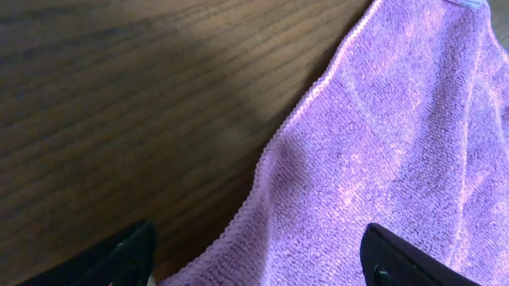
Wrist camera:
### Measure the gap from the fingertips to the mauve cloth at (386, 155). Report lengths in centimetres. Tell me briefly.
approx 9.0 centimeters

